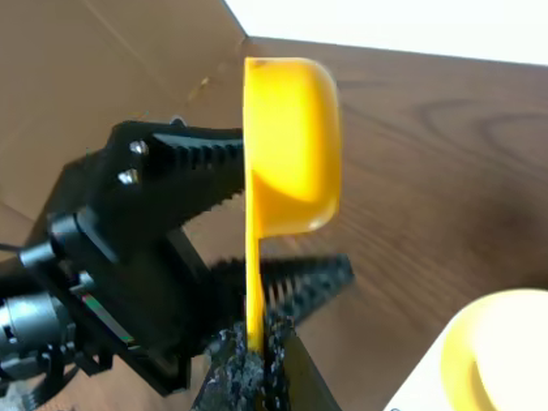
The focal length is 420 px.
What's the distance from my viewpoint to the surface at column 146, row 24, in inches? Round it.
That's 32in.
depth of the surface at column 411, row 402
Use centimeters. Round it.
Somewhere near 37cm.
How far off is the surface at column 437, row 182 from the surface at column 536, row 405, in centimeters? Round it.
Roughly 26cm in a straight line.
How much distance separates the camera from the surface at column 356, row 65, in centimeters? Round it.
The surface at column 356, row 65 sits about 70cm away.
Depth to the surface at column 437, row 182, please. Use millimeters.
About 507mm.
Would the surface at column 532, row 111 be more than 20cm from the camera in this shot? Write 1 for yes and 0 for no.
1
